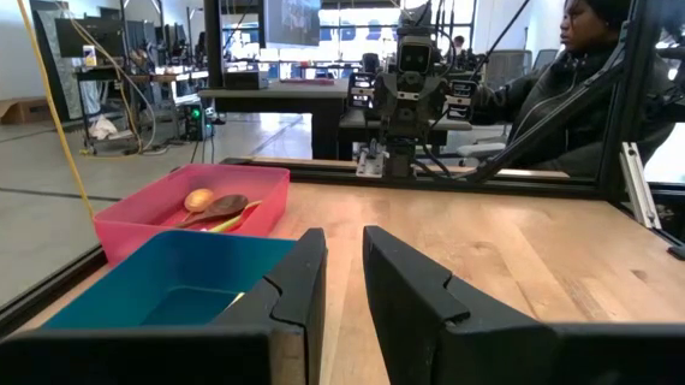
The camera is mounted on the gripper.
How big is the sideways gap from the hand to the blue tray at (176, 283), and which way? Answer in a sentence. Relative to the jaws, the side-to-side position of the blue tray is 15 centimeters left.
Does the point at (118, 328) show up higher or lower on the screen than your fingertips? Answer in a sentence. In the shot, the point at (118, 328) appears lower than the fingertips.
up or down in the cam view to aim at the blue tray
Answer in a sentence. To point straight at the blue tray, the robot's hand shifts in its camera picture down.
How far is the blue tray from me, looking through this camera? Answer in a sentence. The depth of the blue tray is 43 centimeters.
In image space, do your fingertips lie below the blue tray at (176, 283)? No.
